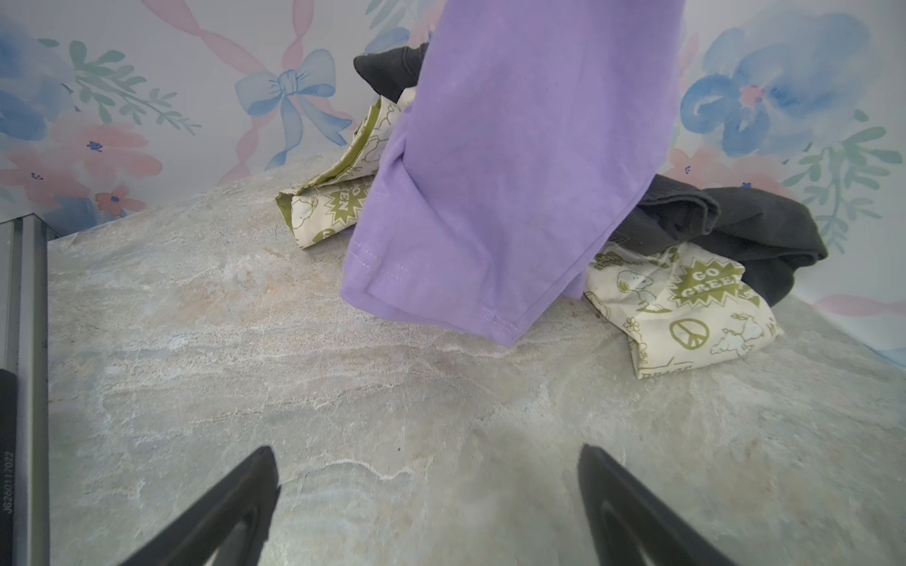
1. Without touching the camera, which way should the dark grey garment at (656,228) be moved sideways so that it's centred horizontally in the frame?
left
2. quick one: does the cloth at (693,319) have to move left or right to line up with the gripper?
left
3. Is the dark grey garment at (656,228) down or up from the cloth at (693,319), going by the image?
up
4. Would a 10 in advance along the gripper axis leave the fingertips short of the level of the cloth at (693,319)?
nope
